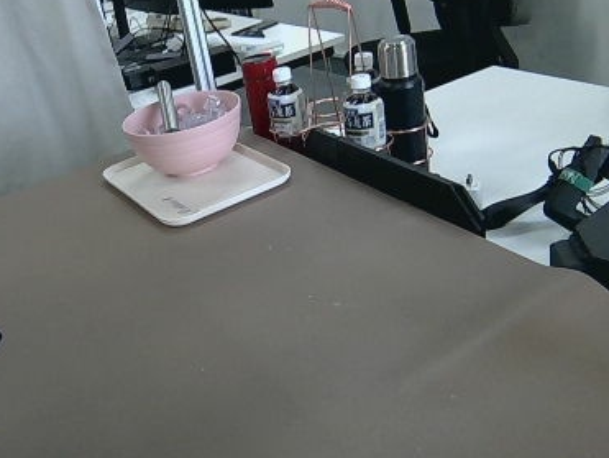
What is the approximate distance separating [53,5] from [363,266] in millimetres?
1260

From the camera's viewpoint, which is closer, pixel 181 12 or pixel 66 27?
pixel 181 12

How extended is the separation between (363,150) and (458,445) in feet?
1.782

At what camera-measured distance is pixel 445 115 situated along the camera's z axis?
5.055 ft

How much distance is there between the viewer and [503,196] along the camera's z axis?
119.8 centimetres

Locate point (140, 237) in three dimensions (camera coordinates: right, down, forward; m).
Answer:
(-0.234, 0.012, 1.067)

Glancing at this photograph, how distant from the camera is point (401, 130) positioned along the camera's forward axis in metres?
1.226

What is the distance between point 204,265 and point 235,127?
32.1 cm

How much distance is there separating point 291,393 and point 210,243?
0.341 meters

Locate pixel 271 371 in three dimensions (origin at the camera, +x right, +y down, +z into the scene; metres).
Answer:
(-0.033, 0.141, 0.752)

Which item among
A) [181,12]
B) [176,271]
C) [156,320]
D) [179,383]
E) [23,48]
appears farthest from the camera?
[23,48]

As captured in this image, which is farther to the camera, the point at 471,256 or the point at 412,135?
the point at 412,135

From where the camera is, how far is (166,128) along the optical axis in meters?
1.220

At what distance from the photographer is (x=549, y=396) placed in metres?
0.670

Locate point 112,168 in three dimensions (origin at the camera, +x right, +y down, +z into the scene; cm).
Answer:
(-33.8, -10.7, 130.9)

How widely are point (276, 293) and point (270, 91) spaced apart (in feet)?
1.742

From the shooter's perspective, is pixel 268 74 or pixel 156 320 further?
pixel 268 74

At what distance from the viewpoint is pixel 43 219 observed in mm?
1177

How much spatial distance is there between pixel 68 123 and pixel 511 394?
1.504 meters

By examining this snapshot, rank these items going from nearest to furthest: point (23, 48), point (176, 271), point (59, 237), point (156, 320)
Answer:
point (156, 320), point (176, 271), point (59, 237), point (23, 48)

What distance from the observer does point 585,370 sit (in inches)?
27.29

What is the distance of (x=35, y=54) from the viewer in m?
1.801

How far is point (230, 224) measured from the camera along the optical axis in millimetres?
1058
